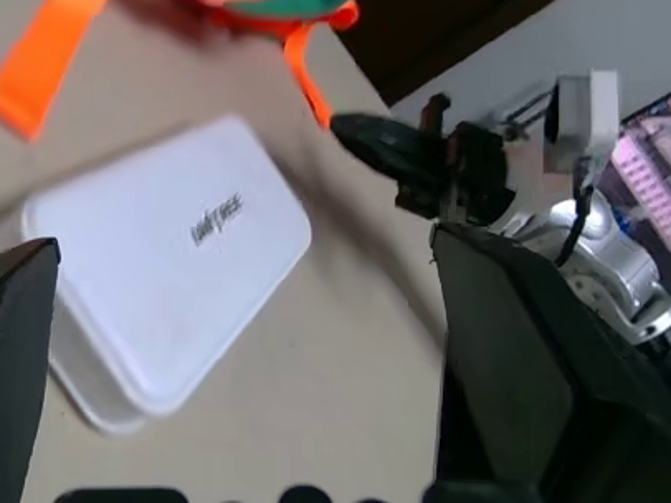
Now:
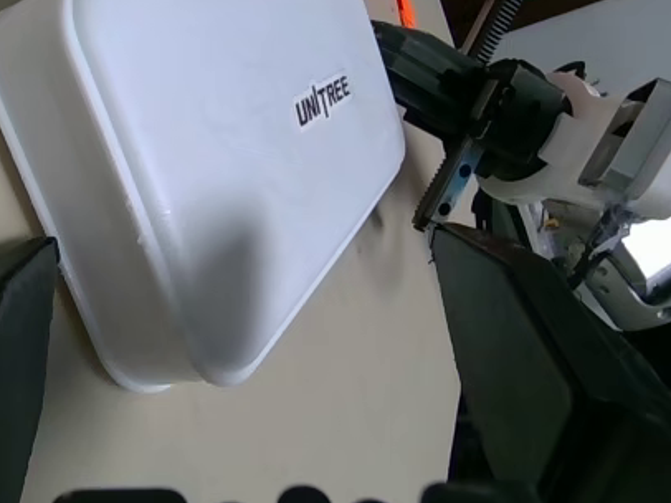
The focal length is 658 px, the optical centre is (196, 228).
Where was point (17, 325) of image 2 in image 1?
on the gripper
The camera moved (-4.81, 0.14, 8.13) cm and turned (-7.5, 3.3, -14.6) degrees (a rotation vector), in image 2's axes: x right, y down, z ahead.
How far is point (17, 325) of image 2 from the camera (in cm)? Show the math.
In image 1: it moves with the camera, so can't triangulate
Estimated depth ≈ 10.1 cm
